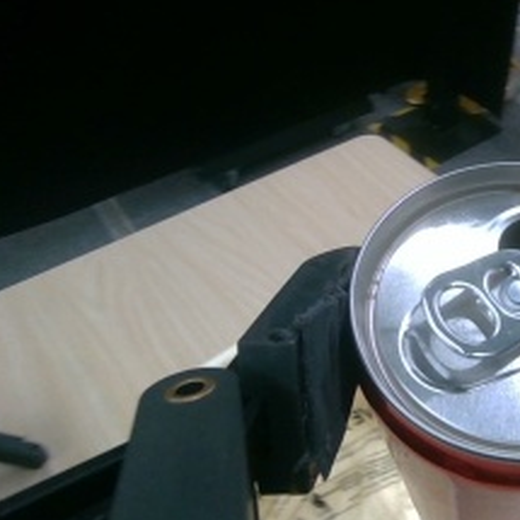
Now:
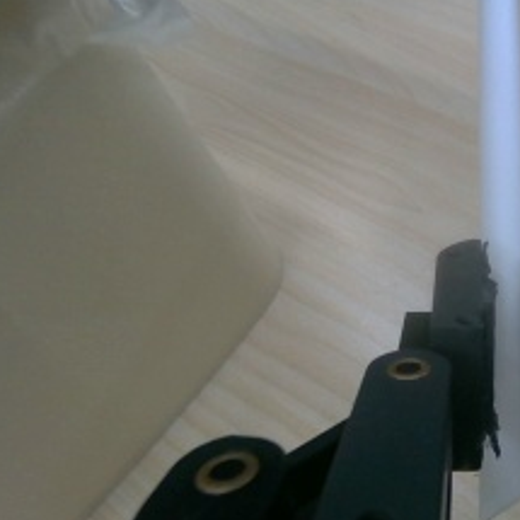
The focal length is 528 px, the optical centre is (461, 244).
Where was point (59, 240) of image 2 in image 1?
out of view
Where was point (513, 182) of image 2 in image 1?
out of view
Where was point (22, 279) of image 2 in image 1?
out of view
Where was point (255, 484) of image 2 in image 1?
on the gripper
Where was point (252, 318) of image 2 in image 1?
out of view
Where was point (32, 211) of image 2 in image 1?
out of view
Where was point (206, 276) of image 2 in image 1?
out of view
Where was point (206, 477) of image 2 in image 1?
on the gripper
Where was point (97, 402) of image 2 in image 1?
out of view
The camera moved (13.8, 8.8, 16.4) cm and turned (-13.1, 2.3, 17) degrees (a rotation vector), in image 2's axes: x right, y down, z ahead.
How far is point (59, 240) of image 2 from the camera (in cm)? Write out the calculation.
Match in image 1: out of view, so can't triangulate
Estimated depth ≈ 12.5 cm
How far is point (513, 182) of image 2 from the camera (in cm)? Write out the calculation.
Match in image 1: out of view, so can't triangulate
Estimated depth ≈ 10.3 cm
